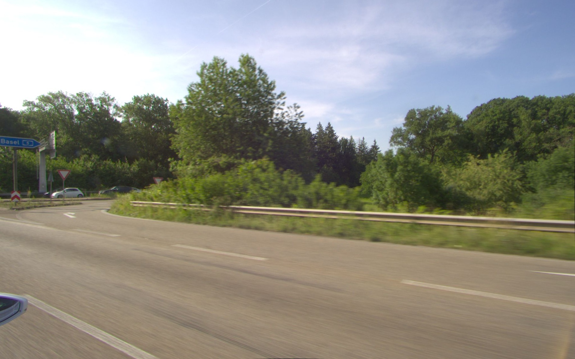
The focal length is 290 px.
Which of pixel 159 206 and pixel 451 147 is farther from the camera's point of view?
pixel 451 147

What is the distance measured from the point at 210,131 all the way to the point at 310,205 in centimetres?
1417

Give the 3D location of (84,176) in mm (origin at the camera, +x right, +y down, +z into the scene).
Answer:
(-36601, -1436, 52970)

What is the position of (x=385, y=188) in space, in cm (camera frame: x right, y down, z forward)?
(1160, 34, 3503)

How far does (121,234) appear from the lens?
9841mm

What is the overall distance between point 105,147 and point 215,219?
6744cm

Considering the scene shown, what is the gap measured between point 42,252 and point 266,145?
1370 cm

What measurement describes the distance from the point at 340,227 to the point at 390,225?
1.65 meters

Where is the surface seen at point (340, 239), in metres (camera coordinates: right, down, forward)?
(1.64, 1.64, 9.12)

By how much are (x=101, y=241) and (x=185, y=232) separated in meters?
2.57

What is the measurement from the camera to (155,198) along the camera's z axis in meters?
16.5

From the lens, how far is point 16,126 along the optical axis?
207ft

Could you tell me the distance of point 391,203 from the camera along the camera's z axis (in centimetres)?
3665

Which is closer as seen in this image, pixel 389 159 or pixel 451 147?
pixel 389 159

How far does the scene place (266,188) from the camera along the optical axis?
14.1m

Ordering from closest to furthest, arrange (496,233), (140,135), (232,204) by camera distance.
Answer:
(496,233) < (232,204) < (140,135)

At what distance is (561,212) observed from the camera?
327 inches

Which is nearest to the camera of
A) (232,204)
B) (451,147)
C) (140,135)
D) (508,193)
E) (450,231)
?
(450,231)

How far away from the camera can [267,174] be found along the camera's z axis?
13361mm

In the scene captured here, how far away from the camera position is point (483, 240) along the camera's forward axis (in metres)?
7.65

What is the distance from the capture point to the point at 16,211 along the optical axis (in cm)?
1902

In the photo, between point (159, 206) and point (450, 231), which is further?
point (159, 206)

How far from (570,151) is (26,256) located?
4408 centimetres
